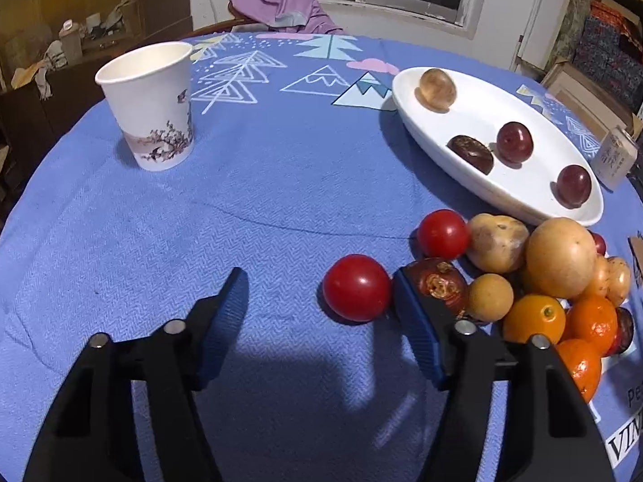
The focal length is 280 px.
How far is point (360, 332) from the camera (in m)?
0.124
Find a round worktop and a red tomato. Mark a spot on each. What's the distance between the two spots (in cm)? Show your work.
Round worktop: at (256, 195), depth ~ 17.8 cm
Red tomato: at (355, 287), depth ~ 11.6 cm
Difference across the image ~ 7.1 cm
Depth difference = 17.8 - 11.6 = 6.2 cm
Distance = sqrt(difference across the image**2 + depth difference**2) = sqrt(7.1**2 + 6.2**2) = 9.4 cm
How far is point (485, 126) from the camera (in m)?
0.268
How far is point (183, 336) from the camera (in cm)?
7.0
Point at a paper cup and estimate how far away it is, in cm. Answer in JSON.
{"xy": [149, 105], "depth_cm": 14.5}
